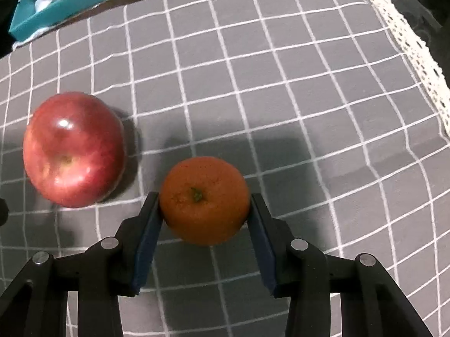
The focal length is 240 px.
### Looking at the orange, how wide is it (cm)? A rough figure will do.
About 4 centimetres, judging by the image.

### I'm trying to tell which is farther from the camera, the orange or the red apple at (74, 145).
That would be the red apple.

